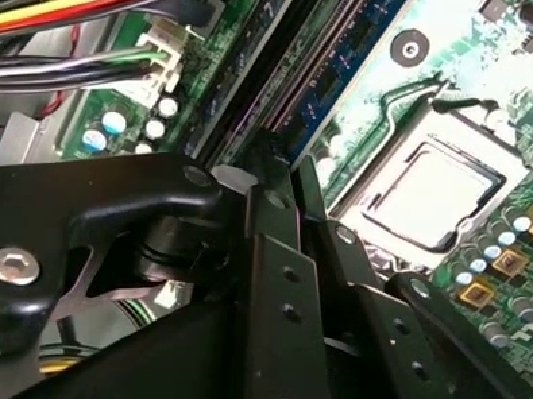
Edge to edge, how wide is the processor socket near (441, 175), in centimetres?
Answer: 5.4
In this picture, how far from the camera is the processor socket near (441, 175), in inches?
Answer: 7.2
